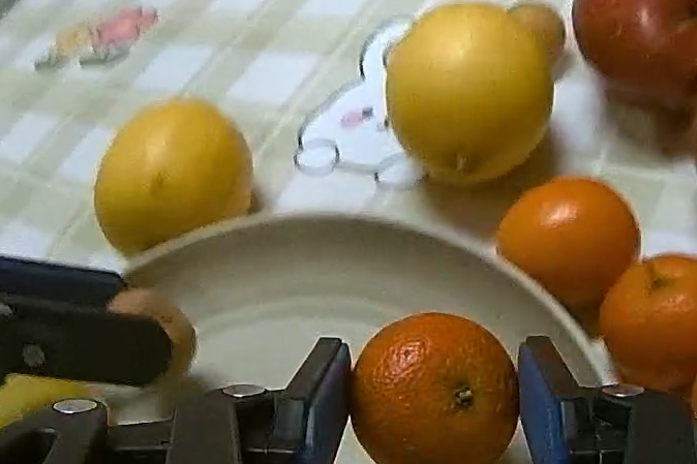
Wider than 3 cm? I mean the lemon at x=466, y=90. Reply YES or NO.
YES
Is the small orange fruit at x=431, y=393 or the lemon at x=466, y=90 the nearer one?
The small orange fruit
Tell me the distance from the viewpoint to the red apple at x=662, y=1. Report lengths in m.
0.232 m
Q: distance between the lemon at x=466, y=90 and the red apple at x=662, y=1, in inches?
2.7 in
